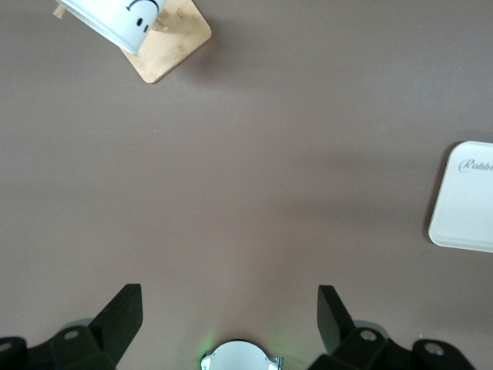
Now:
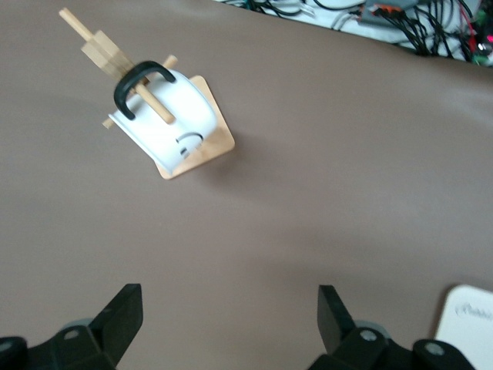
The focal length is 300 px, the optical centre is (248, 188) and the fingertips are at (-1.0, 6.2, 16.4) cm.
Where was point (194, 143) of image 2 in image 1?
[149, 12]
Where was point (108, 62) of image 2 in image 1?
out of view
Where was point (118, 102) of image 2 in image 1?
out of view
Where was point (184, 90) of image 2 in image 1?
out of view
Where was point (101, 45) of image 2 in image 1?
out of view
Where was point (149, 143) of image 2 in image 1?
[97, 15]
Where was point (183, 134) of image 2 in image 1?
[132, 0]
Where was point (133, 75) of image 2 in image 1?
out of view
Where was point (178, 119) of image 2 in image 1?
out of view
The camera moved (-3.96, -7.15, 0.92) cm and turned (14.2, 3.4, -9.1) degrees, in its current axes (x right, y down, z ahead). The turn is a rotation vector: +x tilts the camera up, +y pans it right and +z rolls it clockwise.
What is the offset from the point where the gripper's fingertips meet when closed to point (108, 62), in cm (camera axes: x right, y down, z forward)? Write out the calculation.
In image 1: out of view, so can't triangulate
Estimated depth ≈ 26.6 cm
Right of the camera ≈ -12.6 cm
Down from the camera ≈ -11.3 cm
Offset = (right, down, depth) - fingertips = (-12.6, -11.3, 26.6) - (-1.0, 6.2, 16.4) = (-11.6, -17.5, 10.2) cm
Between the fingers? no
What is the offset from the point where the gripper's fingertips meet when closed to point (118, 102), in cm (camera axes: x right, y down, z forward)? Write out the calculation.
In image 1: out of view, so can't triangulate
Estimated depth ≈ 28.3 cm
Right of the camera ≈ -12.5 cm
Down from the camera ≈ -8.2 cm
Offset = (right, down, depth) - fingertips = (-12.5, -8.2, 28.3) - (-1.0, 6.2, 16.4) = (-11.5, -14.4, 11.9) cm
Between the fingers? no
